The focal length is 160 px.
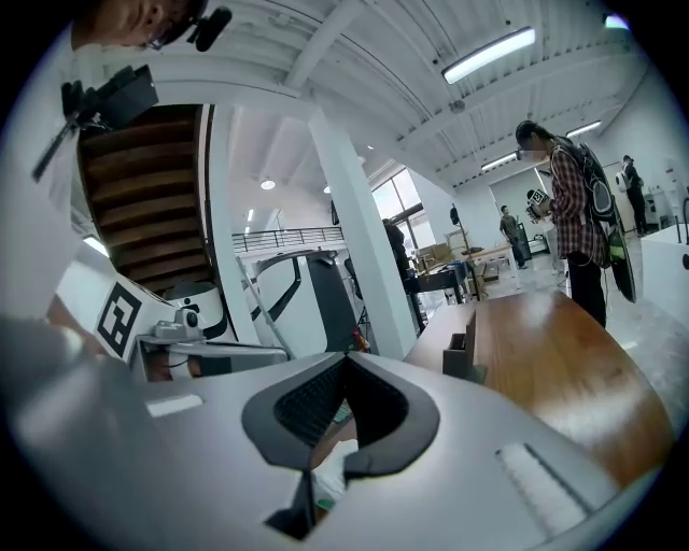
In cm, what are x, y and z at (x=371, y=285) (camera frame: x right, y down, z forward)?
(17.5, 9.0, 110.3)

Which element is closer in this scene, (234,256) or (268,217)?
(234,256)

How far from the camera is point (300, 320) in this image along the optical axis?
3.608 ft

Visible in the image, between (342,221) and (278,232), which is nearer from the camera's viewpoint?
(342,221)

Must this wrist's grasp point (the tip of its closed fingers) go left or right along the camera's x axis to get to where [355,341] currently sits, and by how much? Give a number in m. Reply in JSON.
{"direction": "right", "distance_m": 0.083}

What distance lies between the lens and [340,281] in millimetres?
1342

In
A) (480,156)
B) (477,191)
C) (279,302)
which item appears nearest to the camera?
(279,302)

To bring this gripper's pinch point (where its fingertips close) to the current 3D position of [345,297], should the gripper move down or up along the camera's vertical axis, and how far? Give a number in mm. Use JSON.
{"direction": "down", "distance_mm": 152}

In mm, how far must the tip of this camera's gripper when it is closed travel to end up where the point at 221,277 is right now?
810

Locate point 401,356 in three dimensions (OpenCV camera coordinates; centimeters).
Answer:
(37.8, 58.4, 102.3)

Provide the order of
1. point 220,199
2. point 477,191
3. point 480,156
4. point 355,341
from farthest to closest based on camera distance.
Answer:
point 477,191 > point 480,156 > point 355,341 > point 220,199

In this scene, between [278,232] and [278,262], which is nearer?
[278,262]

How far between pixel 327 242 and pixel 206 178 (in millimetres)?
6069

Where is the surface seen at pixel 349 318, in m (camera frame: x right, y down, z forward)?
(0.024, 0.371, 1.297)

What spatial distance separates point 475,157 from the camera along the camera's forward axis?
8.555ft

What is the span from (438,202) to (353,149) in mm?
4956

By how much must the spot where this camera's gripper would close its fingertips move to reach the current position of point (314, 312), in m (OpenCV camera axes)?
(-0.224, 0.241, 1.052)

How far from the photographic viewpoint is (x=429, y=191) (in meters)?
4.984

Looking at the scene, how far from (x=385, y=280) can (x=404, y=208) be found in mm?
6090

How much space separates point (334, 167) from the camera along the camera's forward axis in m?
1.126

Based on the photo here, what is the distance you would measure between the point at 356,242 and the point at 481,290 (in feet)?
9.675

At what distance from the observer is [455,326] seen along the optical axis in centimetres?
54.5

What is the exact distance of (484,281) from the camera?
2939 millimetres

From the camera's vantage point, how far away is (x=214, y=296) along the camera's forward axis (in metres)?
1.181

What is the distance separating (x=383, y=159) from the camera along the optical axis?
5408mm

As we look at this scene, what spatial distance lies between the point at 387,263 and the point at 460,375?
86.0cm

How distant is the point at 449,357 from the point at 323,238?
748.4 centimetres
